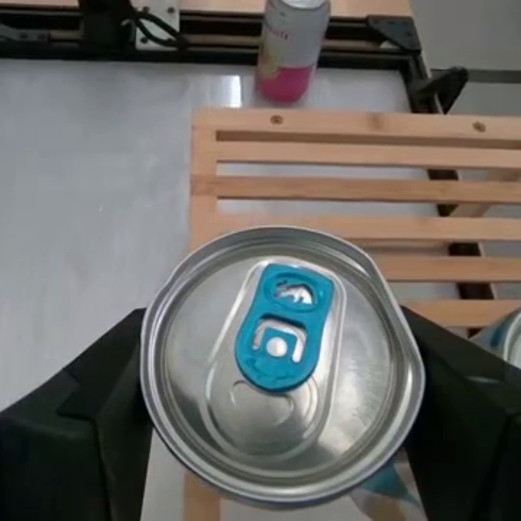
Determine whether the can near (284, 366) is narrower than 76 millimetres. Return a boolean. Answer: true
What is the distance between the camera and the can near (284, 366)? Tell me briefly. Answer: 86 millimetres from the camera.
